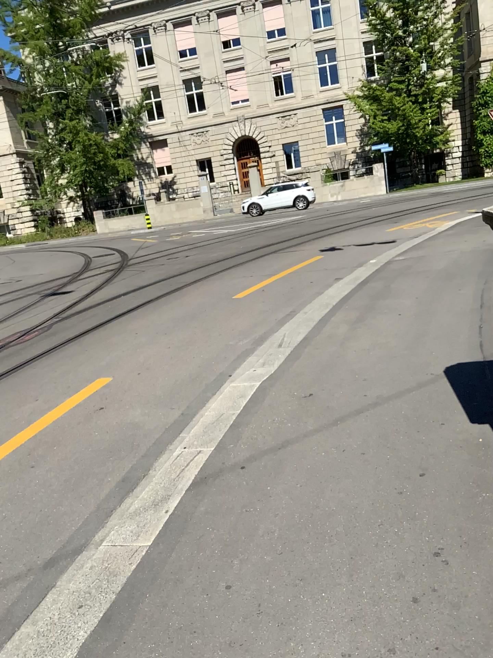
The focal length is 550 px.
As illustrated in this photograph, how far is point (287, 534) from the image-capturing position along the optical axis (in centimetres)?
219

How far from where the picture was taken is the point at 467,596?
1734 mm

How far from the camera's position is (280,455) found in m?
2.83

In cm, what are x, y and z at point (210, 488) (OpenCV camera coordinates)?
(-18, 78, 265)

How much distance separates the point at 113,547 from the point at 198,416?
1193 mm

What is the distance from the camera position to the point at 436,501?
2219 mm

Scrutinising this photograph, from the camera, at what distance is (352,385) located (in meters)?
3.60

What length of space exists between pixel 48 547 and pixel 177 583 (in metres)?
0.85

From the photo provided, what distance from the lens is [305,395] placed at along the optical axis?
3.53m

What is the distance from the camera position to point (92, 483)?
2.99 m

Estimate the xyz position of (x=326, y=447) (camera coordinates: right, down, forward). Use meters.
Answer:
(0.41, 0.62, 2.82)

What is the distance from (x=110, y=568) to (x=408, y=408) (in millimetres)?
1792

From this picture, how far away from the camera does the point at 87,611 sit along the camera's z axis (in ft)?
6.49

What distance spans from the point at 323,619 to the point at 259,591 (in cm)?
27

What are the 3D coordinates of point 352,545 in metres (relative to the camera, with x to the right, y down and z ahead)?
(0.39, 0.82, 2.07)

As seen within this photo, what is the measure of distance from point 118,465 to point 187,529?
873 mm

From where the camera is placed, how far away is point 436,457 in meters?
2.53
